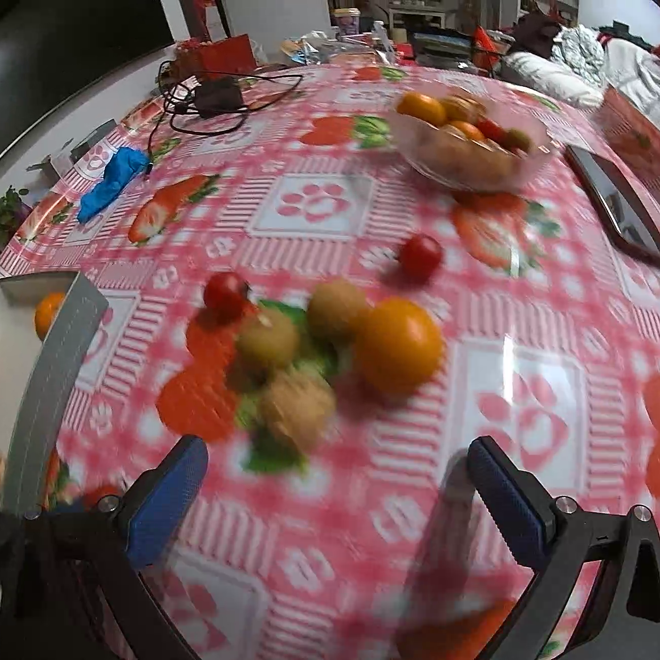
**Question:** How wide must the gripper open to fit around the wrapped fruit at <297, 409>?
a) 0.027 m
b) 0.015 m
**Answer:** a

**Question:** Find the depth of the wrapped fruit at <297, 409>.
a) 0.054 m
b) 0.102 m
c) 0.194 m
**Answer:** b

